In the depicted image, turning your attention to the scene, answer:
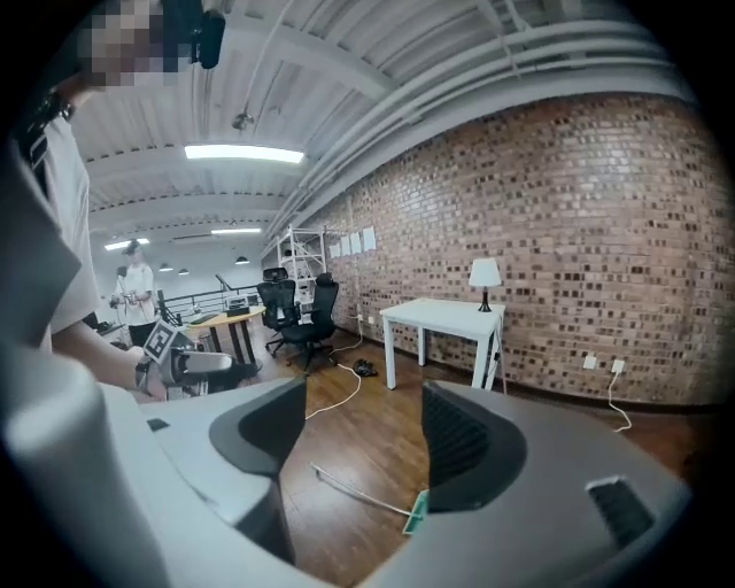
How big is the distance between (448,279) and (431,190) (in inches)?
33.00

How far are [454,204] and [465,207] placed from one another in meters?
0.104

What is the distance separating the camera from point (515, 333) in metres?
1.066

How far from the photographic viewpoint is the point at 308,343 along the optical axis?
1.991m

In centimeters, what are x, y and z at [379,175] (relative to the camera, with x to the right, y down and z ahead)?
(13.4, -138.8, 179.7)

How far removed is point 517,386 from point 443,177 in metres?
1.876

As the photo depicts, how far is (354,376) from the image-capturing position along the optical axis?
165.8 centimetres

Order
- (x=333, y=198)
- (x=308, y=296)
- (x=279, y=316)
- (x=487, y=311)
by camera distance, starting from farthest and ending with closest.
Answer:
(x=308, y=296) > (x=333, y=198) > (x=279, y=316) > (x=487, y=311)

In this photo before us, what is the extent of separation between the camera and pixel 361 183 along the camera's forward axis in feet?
6.698

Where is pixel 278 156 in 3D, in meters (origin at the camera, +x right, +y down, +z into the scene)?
(-0.855, -1.304, 1.286)

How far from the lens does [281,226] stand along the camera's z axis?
4.497 m

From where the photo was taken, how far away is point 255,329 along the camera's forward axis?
3.335 metres

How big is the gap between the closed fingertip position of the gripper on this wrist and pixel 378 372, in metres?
1.754

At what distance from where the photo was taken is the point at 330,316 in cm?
196.3

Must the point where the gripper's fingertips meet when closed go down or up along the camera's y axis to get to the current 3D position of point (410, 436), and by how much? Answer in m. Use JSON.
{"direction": "down", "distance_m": 0.868}

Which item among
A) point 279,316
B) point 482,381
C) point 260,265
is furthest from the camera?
point 260,265

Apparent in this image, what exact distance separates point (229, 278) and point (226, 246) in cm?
102.1

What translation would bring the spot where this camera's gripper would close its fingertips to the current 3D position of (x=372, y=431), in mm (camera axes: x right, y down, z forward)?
(37, 876, 875)

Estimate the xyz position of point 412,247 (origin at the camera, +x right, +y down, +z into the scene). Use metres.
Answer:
(0.448, -0.459, 1.671)

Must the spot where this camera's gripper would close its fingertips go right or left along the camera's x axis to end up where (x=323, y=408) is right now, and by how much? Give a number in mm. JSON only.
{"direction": "left", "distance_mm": 355}

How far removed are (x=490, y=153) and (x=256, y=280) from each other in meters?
6.344

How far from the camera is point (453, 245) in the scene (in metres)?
1.365

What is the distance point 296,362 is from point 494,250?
2.328 m

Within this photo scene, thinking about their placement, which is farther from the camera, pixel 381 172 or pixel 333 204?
pixel 333 204

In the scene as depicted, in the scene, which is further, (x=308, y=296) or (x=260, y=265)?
(x=260, y=265)

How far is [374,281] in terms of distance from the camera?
2.155 metres

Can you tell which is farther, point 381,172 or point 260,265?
point 260,265
